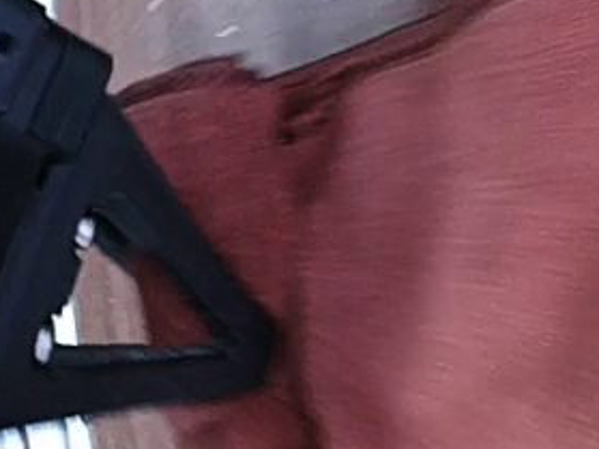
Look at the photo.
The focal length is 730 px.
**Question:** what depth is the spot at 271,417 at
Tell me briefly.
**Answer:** Around 18.3cm.

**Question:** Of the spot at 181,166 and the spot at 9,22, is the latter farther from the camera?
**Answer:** No

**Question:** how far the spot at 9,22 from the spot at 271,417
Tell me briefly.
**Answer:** Best guess: 12.1cm.

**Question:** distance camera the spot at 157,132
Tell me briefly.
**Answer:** Somewhere near 16.4cm.

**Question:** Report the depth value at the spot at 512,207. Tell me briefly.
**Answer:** 15.1cm or so.

